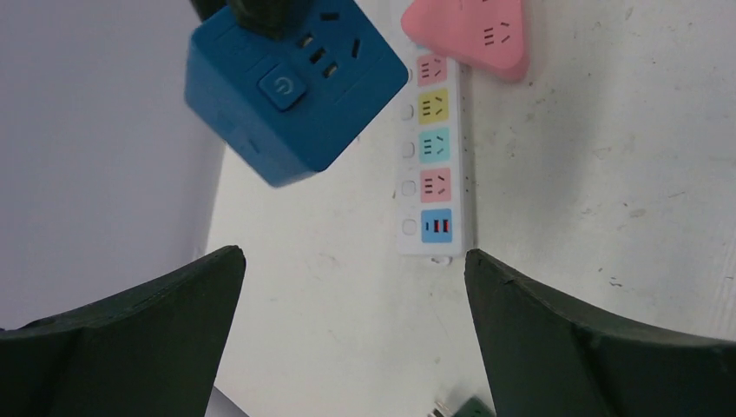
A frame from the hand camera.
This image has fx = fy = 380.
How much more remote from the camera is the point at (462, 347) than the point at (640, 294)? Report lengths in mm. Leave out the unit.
85
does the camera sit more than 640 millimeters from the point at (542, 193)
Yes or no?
No
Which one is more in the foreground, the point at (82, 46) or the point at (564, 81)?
point at (564, 81)
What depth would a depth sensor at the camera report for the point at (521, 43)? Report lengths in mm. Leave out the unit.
323
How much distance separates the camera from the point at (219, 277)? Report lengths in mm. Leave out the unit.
125
